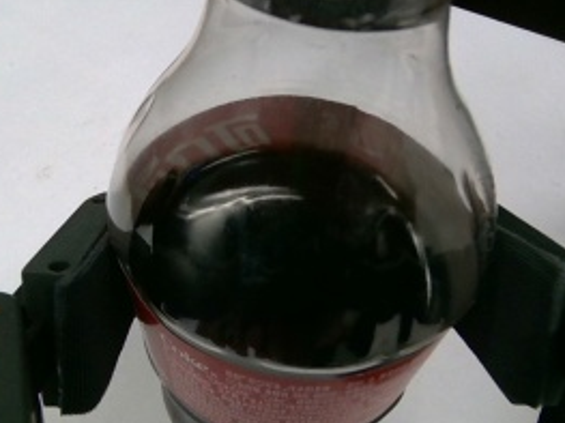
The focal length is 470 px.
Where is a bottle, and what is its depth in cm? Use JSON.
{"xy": [303, 192], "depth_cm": 6.6}
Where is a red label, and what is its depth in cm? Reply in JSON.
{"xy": [276, 409], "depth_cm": 7.9}
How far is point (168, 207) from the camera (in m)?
0.072
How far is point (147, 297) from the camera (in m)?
0.078
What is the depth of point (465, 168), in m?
0.072
